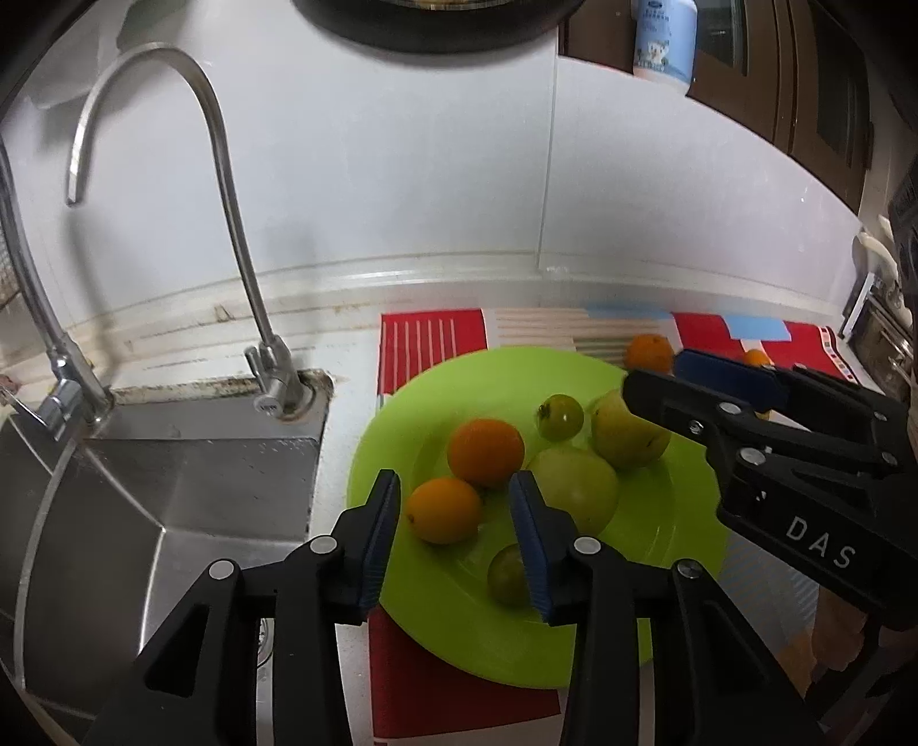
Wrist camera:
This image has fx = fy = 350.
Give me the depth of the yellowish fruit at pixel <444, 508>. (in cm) Estimated at 15.1 cm.
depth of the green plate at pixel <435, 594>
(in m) That's 0.138 m.
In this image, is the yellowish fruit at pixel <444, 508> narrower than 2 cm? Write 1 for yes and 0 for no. 0
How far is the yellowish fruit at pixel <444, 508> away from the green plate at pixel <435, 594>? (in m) Roughly 0.040 m in a straight line.
